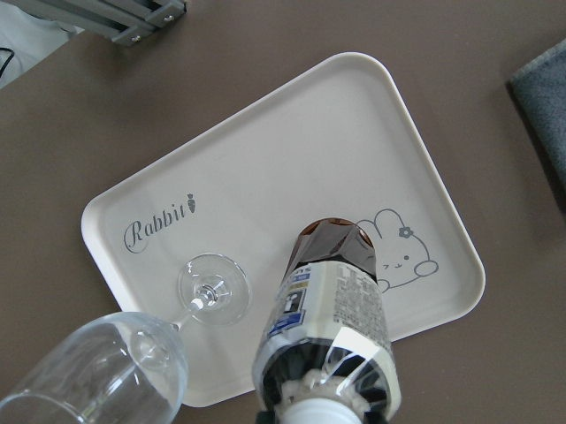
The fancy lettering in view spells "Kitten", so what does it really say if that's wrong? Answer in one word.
Rabbit

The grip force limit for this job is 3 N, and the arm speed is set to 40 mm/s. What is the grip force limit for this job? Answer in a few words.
3 N

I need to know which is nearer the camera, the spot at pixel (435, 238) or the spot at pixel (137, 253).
spot at pixel (435, 238)

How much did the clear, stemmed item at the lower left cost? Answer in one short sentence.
The photo can't show what it cost.

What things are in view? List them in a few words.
Tray, wine glass, bottle, grey-blue cloth

